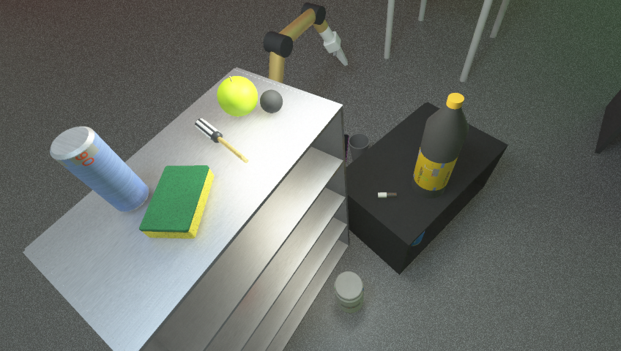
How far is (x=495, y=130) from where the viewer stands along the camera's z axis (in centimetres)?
124.2

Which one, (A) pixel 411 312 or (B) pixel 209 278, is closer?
(B) pixel 209 278

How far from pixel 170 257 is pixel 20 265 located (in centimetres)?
114.2

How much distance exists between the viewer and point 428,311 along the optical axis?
899 millimetres

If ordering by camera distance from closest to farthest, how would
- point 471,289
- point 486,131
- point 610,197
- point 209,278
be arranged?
point 209,278, point 471,289, point 610,197, point 486,131

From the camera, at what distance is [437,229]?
40.30 inches

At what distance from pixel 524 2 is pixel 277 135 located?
1911 millimetres

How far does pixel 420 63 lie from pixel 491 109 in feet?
1.347

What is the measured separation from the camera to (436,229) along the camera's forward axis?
1.023 meters

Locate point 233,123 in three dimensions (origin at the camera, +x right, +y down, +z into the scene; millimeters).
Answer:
(-136, -92, 562)

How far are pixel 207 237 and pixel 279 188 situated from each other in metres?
0.236

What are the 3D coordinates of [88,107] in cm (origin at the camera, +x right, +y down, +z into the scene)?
(-114.8, -35.0, 164.5)

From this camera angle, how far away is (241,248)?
22.96 inches

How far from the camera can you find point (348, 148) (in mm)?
1280

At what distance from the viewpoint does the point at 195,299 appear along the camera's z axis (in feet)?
1.767

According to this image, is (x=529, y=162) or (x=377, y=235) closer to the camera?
(x=377, y=235)

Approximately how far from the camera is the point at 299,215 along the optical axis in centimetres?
60.9

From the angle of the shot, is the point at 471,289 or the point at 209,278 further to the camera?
the point at 471,289

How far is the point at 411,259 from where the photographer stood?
976 millimetres

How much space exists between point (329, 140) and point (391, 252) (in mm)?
433

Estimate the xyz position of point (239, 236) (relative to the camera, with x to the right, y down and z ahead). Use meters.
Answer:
(-0.134, 0.115, 0.598)

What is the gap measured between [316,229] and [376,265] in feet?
1.127

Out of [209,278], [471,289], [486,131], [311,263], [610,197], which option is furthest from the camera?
[486,131]
